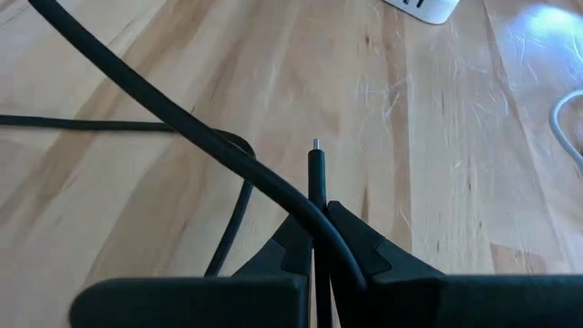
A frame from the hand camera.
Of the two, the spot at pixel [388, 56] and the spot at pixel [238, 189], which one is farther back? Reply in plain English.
Between the spot at pixel [388, 56] and the spot at pixel [238, 189], the more distant from the lens is the spot at pixel [388, 56].

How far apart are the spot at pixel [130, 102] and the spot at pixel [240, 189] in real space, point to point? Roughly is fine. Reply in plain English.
distance from the spot at pixel [130, 102] to the spot at pixel [240, 189] is roughly 78 mm

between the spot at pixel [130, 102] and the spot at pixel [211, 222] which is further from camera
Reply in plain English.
Comparing the spot at pixel [130, 102] with the spot at pixel [211, 222], the object at greater depth is the spot at pixel [130, 102].

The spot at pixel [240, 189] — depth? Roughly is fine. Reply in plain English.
The photo places the spot at pixel [240, 189] at a depth of 144 mm.

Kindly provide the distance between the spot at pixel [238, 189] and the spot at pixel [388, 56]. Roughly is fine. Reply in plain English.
The direct distance between the spot at pixel [238, 189] and the spot at pixel [388, 56] works out to 153 mm.

